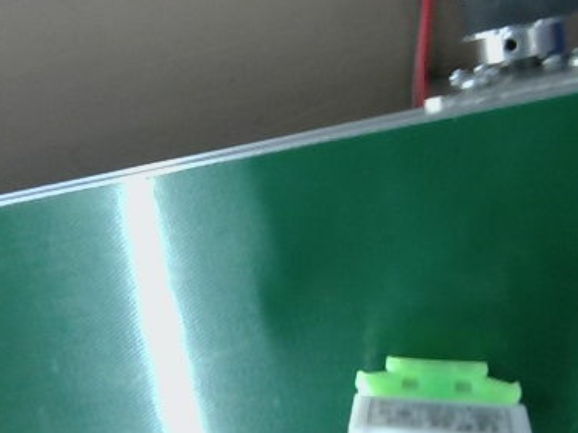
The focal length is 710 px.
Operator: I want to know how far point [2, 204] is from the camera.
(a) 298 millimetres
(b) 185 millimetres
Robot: b
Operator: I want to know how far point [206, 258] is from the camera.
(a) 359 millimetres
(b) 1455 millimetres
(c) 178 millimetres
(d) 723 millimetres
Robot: c
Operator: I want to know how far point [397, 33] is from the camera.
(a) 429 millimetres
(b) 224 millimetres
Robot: b
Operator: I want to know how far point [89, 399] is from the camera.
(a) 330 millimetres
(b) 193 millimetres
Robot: b
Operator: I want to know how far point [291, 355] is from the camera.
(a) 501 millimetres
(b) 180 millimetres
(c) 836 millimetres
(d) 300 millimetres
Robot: b
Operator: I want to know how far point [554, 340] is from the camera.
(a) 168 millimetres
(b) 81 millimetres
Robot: a
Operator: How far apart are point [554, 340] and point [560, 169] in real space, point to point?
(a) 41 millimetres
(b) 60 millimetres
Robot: a
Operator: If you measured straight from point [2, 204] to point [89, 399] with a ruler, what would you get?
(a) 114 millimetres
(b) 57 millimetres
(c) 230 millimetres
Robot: b
